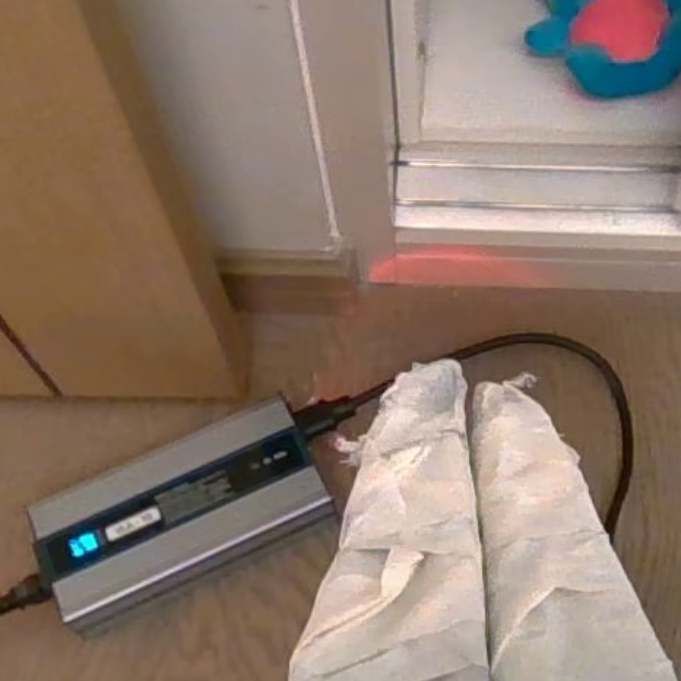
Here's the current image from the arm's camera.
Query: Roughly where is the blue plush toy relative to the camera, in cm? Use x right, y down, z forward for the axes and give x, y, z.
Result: [21.7, -34.4, 79.0]
